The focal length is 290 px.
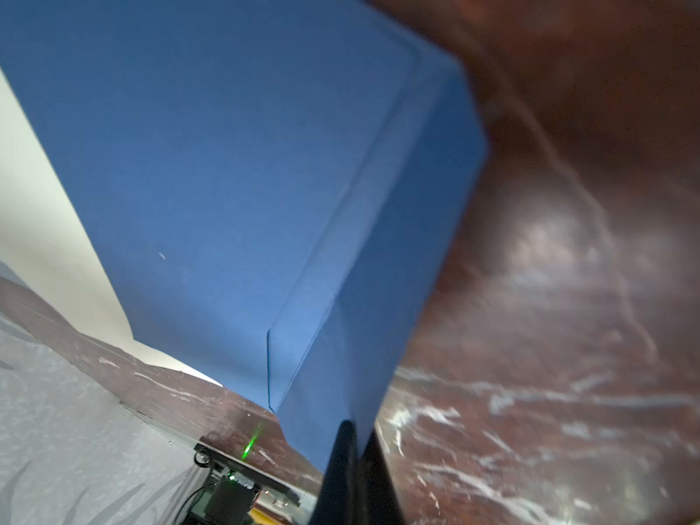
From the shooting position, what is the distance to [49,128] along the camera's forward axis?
3.30 inches

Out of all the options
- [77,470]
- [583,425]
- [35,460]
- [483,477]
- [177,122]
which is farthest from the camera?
[77,470]

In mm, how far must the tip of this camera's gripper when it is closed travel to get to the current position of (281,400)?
73

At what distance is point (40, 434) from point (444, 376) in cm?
73.6

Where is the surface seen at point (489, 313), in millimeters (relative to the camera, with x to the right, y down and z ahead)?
(35, 12, 74)

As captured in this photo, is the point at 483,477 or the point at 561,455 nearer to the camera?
the point at 561,455

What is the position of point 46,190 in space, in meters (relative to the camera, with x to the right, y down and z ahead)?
(-0.109, -0.024, 0.108)

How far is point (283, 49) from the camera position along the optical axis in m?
0.05

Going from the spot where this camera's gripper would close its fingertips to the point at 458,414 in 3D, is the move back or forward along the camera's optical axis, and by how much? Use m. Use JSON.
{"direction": "forward", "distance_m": 0.018}

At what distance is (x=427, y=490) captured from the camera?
188mm

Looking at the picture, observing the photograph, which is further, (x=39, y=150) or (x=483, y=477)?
(x=483, y=477)

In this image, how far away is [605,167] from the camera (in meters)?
0.05

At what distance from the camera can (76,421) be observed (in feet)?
1.81

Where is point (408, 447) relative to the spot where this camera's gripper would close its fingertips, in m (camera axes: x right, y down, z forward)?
(0.029, 0.039, 0.058)

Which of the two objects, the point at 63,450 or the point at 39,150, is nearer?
the point at 39,150

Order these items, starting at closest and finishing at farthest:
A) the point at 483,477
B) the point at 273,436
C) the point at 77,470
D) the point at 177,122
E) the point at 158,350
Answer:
1. the point at 177,122
2. the point at 483,477
3. the point at 158,350
4. the point at 273,436
5. the point at 77,470

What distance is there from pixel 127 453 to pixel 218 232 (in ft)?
2.66

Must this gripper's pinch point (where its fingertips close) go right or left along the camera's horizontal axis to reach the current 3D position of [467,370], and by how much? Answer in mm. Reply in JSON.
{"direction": "right", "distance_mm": 35}

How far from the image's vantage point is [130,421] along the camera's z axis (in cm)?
63.4

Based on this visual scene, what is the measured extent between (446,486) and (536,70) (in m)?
0.20

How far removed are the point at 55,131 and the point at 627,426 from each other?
17.6cm

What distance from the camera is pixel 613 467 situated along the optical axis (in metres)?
0.10

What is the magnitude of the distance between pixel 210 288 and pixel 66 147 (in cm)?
5.4

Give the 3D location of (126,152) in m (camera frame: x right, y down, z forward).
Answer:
(-0.056, -0.026, 0.075)

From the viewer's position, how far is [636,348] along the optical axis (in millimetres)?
64

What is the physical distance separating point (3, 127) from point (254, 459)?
411 mm

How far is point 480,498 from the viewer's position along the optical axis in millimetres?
161
